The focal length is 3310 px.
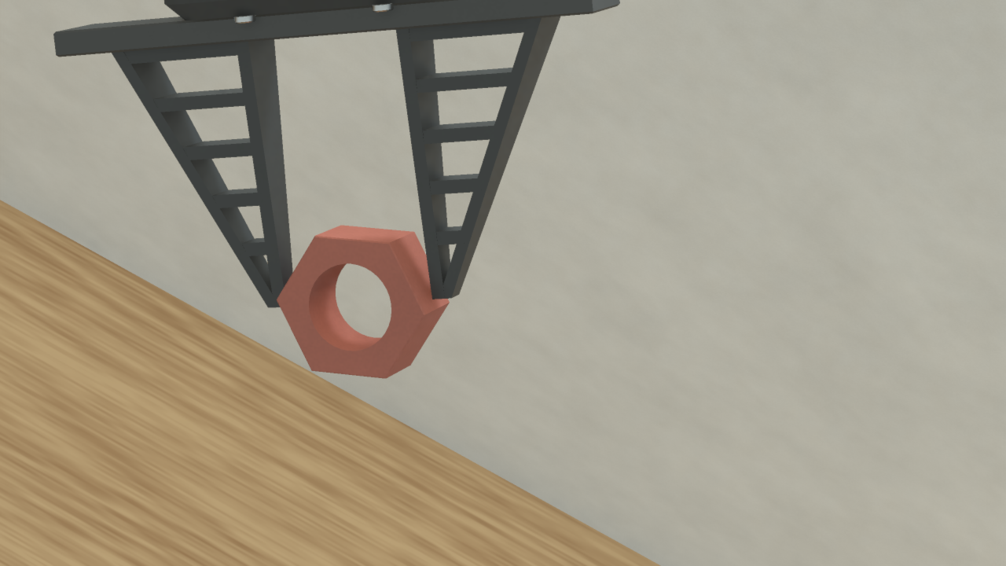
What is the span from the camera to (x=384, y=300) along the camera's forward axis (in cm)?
180.5

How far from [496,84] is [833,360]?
831 mm

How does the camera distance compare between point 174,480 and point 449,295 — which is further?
point 174,480

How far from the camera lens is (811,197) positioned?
4.708 ft

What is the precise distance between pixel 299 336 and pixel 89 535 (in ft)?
3.834

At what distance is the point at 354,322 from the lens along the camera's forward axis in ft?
6.093

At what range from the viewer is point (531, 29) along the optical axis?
744 millimetres

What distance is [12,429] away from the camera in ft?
6.378

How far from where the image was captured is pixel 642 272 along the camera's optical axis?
5.229 ft

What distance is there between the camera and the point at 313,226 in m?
1.769

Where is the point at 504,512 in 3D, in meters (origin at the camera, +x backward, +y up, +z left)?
(-1.932, -0.133, -0.001)

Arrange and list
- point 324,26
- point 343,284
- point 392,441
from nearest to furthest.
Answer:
1. point 324,26
2. point 343,284
3. point 392,441

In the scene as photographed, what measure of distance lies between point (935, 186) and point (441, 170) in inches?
24.79

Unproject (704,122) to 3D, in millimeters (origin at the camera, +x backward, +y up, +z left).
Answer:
(-1430, 69, -87)

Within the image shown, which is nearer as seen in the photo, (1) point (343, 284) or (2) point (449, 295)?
(2) point (449, 295)

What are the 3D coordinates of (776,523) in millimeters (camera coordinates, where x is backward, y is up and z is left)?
(-1771, -129, -146)

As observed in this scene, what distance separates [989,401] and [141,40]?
2.643 ft

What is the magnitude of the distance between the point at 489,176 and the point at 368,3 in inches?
1.88

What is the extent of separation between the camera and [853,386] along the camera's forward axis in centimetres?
157.4

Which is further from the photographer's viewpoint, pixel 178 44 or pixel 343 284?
pixel 343 284

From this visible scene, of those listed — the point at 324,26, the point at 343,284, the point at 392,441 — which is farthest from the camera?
the point at 392,441

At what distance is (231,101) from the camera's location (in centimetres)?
77.1

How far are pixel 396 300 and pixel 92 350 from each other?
1.222 meters
